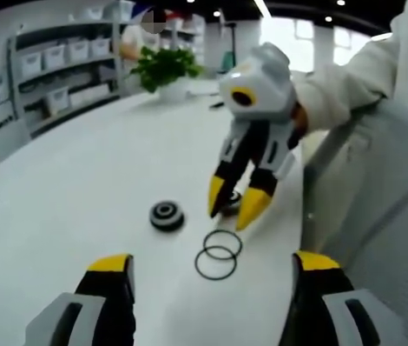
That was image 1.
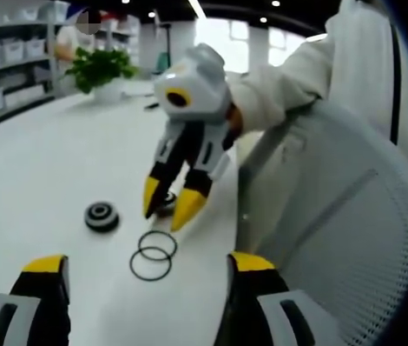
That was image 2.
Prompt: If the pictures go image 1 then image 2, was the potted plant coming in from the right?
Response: yes

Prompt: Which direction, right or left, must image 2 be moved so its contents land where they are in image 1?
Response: right

